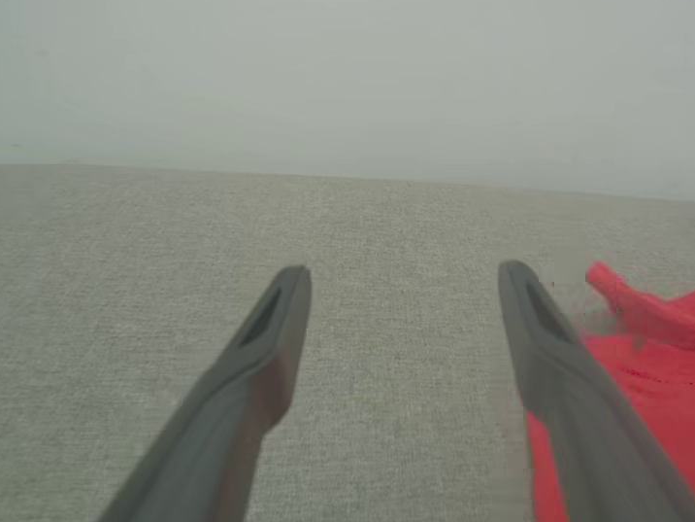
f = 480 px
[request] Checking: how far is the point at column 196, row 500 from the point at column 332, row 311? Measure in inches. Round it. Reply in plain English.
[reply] Taking depth into account, the point at column 196, row 500 and the point at column 332, row 311 are 8in apart.
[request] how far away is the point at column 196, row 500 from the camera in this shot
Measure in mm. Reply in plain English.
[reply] The point at column 196, row 500 appears at a camera distance of 63mm.
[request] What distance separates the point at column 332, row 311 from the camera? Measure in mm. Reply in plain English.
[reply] From the viewpoint of this photo, the point at column 332, row 311 is 266mm away.
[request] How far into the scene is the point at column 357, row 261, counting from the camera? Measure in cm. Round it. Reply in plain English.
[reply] The point at column 357, row 261 sits 31cm from the camera.
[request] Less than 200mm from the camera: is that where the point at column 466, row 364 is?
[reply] No.
